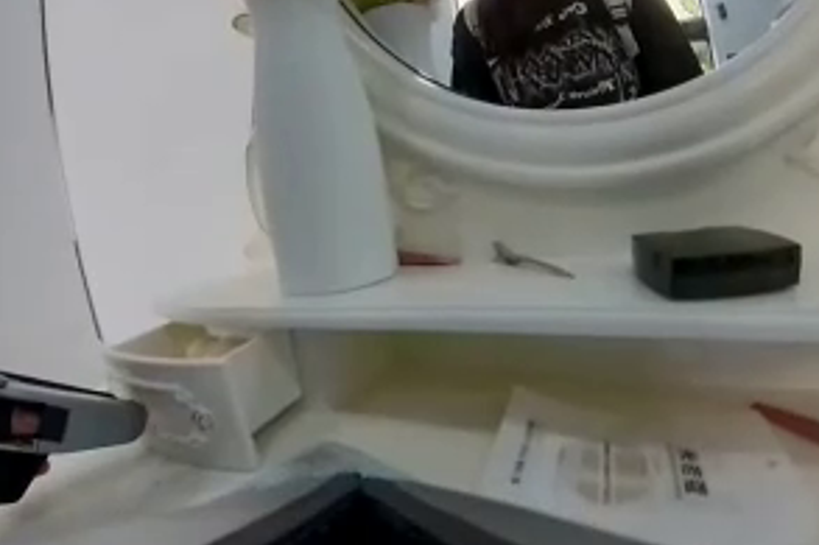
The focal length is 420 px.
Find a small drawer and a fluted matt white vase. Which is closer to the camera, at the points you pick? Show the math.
Small drawer: at (208, 392), depth ≈ 23.1 cm
Fluted matt white vase: at (325, 202), depth ≈ 26.5 cm
Comparison: 23.1 < 26.5
Closer: small drawer
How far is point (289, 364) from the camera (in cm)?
28.7
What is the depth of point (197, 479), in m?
0.236
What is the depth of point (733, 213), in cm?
21.2
